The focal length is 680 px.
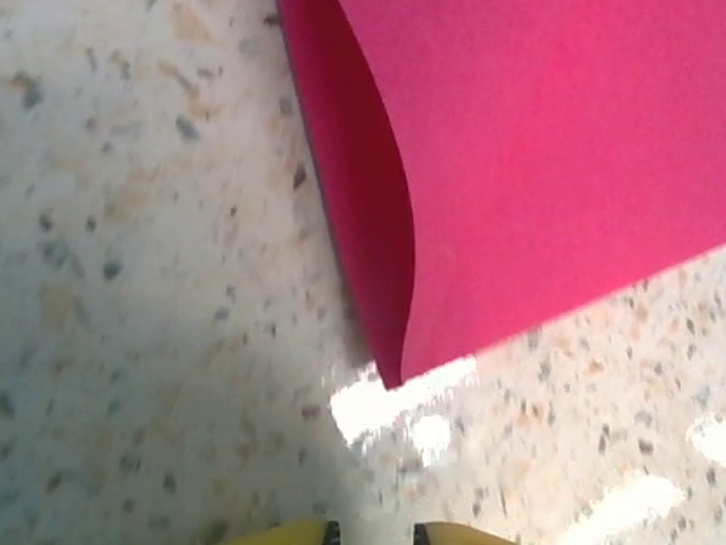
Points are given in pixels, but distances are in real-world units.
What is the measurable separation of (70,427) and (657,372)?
0.10 metres

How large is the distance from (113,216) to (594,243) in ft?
0.25

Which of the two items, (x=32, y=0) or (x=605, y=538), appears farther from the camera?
(x=605, y=538)

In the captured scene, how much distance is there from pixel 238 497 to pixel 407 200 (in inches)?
1.83

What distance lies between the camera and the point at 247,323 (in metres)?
0.09

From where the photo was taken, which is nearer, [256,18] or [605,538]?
[256,18]

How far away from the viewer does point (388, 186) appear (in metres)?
0.09

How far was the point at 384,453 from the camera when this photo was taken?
100 millimetres

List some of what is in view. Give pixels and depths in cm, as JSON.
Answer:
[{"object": "paper", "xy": [560, 117], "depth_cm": 10.6}]

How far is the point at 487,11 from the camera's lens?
98 mm

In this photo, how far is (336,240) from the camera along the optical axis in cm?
9.2

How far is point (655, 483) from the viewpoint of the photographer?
12.8cm

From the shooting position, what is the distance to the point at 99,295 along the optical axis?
0.260 feet

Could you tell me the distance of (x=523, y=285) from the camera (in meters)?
0.11

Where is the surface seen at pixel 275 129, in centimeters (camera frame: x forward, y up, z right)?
(8.7, 1.8, -1.1)

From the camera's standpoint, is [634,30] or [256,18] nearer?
[256,18]

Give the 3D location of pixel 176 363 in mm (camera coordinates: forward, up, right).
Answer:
(84, -11, -23)
